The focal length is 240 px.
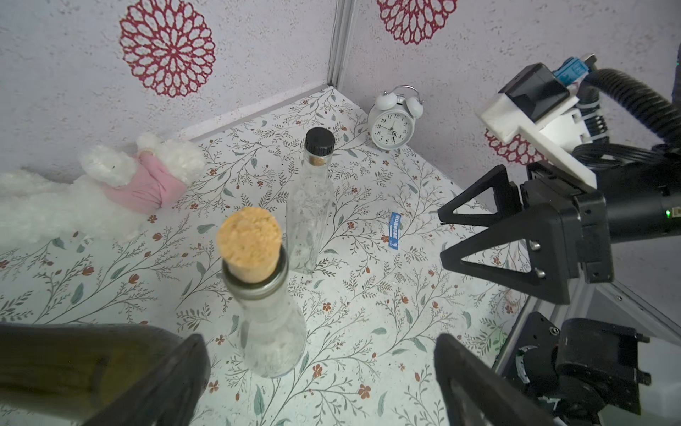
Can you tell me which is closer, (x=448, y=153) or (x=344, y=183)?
(x=344, y=183)

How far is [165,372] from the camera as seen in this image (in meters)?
0.072

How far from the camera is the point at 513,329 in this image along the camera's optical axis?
1.392 feet

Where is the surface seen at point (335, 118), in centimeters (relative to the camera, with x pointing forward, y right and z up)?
(66.9, 3.1, 24.3)

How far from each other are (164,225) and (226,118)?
30.9 cm

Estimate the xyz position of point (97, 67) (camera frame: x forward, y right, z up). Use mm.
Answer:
(397, -379, 225)

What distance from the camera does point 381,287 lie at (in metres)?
0.428

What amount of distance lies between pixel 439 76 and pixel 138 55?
0.634 meters

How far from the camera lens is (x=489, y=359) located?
1.276ft

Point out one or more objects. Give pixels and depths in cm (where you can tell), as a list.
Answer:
- plush toy (110,192): 34.4 cm
- black-capped clear bottle (309,210)
- corked clear bottle (272,343)
- white alarm clock (394,125): 57.1 cm

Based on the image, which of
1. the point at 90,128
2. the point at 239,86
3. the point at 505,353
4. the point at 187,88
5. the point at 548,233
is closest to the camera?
the point at 548,233

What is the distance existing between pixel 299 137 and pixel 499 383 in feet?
1.957

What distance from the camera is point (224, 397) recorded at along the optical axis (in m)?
0.321

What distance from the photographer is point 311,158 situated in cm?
23.8

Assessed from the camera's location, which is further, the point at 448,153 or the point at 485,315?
the point at 448,153

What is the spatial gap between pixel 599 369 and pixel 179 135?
0.800 meters

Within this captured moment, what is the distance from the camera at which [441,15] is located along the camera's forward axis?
0.519 meters

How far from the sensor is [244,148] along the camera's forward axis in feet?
1.850
